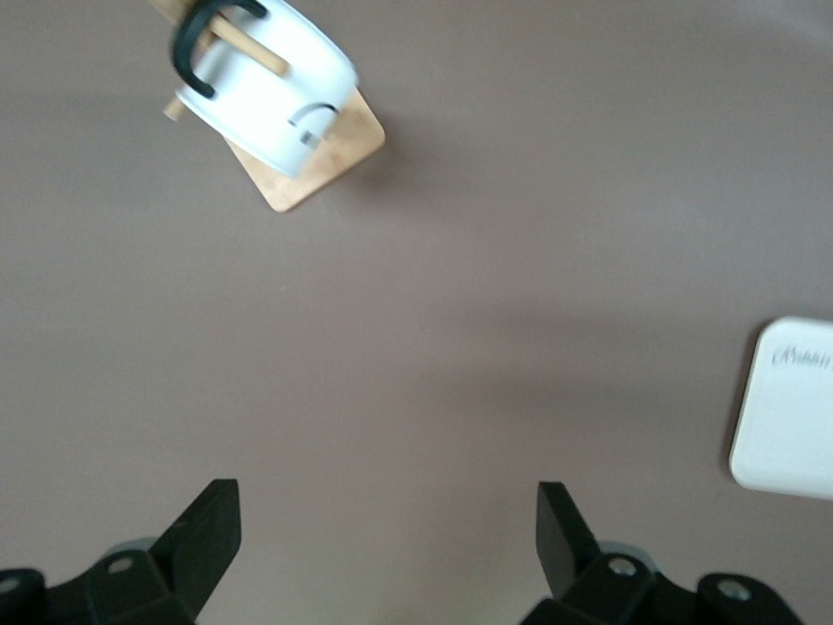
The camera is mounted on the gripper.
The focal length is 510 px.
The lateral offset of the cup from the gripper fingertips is 84 millimeters left.
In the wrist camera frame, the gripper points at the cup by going up.
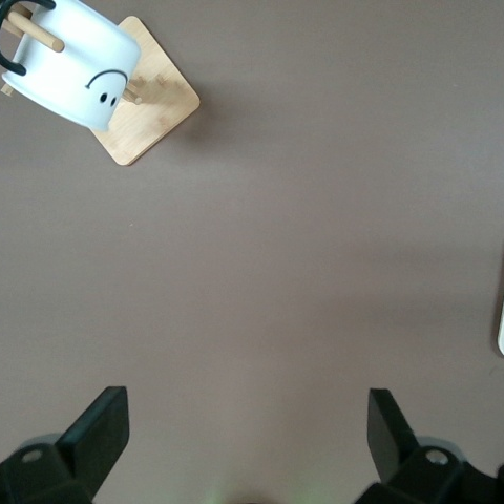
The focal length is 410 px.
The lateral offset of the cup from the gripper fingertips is 156 millimeters left.
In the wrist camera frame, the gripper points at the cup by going up.
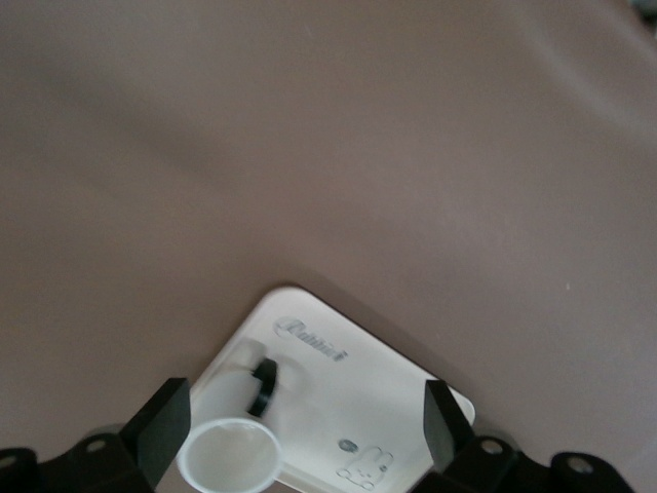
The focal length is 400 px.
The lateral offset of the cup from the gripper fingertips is 95 millimeters left.
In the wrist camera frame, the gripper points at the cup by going down.
